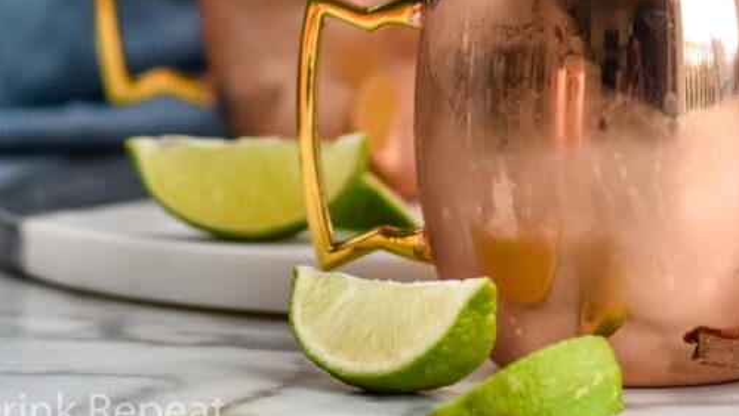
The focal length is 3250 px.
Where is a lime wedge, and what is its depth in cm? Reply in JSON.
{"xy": [240, 181], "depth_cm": 74.7}
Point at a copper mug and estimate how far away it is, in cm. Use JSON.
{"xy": [618, 122], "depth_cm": 63.2}
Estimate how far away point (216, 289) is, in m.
0.734
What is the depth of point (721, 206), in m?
0.636
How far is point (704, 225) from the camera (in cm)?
63.6
